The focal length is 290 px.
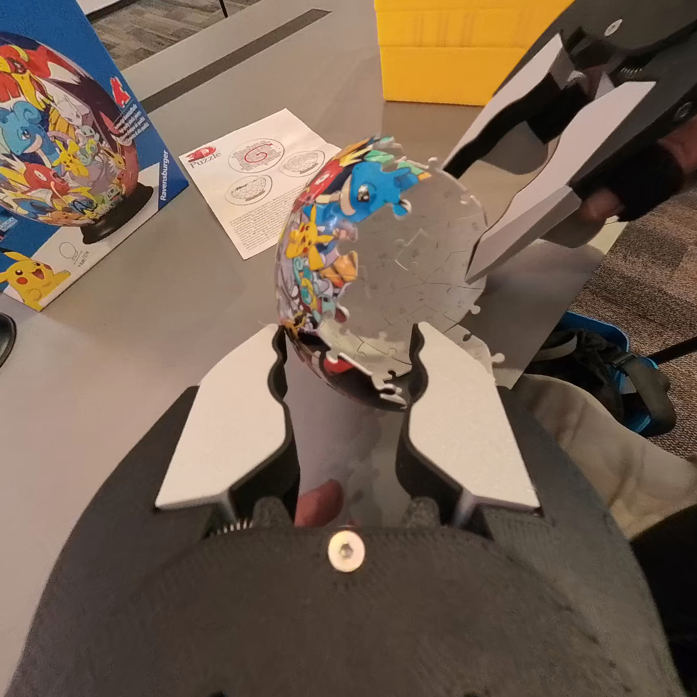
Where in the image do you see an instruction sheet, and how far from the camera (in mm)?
(256, 177), 315 mm

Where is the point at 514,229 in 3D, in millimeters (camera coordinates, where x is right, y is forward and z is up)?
(86, 151, 62)

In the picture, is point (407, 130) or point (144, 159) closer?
point (144, 159)

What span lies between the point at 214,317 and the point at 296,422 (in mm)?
114

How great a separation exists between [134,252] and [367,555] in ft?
1.111

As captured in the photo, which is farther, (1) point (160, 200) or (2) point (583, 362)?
(2) point (583, 362)

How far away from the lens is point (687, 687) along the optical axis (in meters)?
0.119

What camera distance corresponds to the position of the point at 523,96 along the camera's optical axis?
6.61 inches

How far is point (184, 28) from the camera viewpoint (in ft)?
8.547

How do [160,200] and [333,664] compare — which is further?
[160,200]

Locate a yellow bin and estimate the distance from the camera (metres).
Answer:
(445, 52), 0.295 metres

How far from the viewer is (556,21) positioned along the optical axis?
16.2cm

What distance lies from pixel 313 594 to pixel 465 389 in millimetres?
65

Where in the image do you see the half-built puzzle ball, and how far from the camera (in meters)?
(339,245), 0.105 meters

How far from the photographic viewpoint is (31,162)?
0.218 metres

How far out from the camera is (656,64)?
4.53 inches

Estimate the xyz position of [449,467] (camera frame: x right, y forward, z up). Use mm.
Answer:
(23, 66, -27)

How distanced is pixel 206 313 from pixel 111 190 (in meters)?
0.154

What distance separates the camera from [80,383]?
222 mm

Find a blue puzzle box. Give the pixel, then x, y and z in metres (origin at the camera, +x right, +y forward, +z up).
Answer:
[64,158], at (-0.225, 0.231, 0.150)

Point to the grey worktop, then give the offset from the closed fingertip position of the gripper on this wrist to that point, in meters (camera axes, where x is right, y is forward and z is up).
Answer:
(132, 320), offset (-0.181, 0.102, 0.013)

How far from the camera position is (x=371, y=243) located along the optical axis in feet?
0.363
